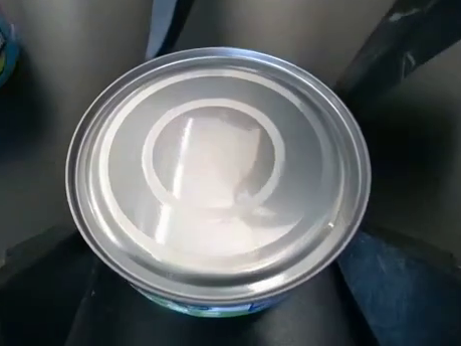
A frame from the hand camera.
> gripper aperture needed for the silver lid located at x=218, y=169, in inches? Leave out the unit.
3.1
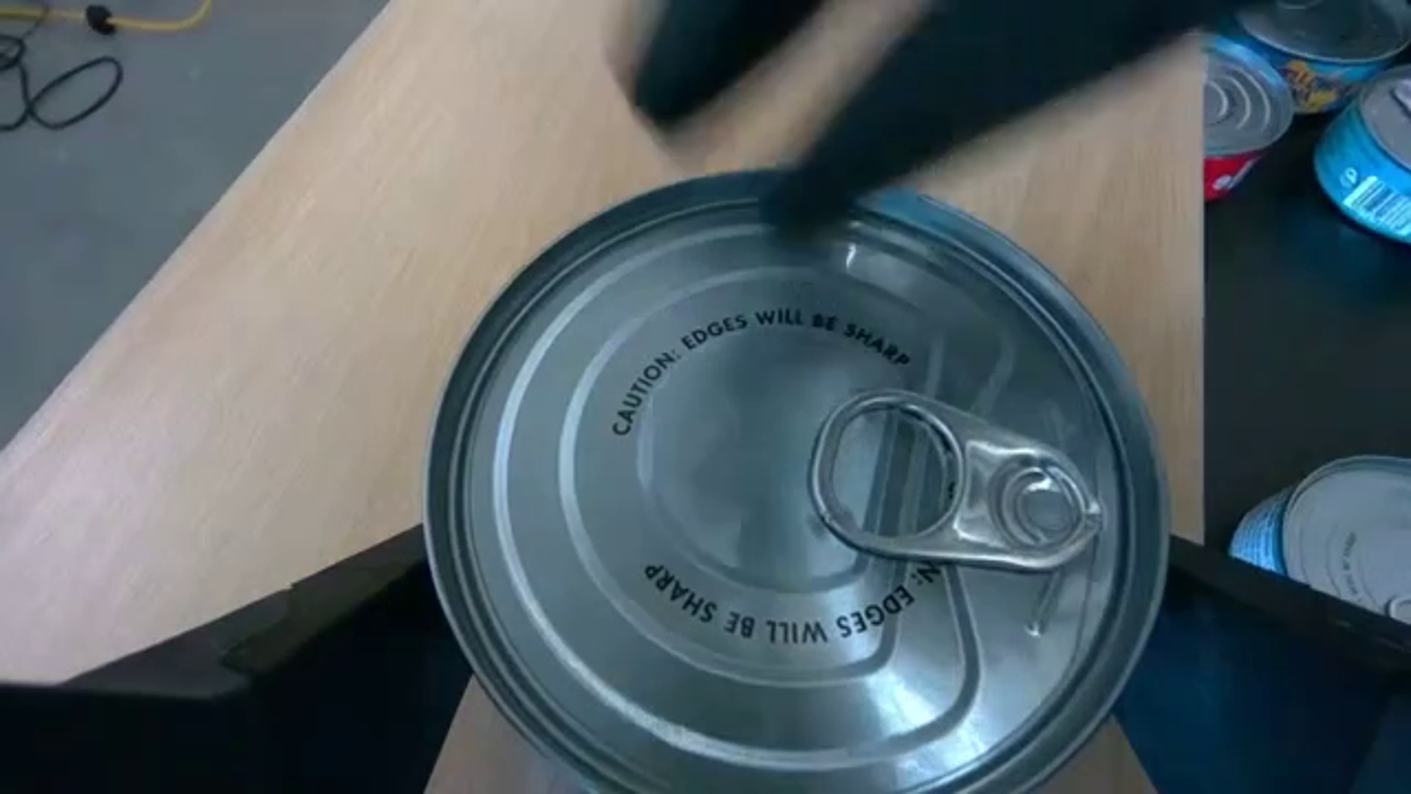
> gripper aperture needed for the silver pull-tab lid located at x=1021, y=517, in inches? Leave out the unit.
0.6
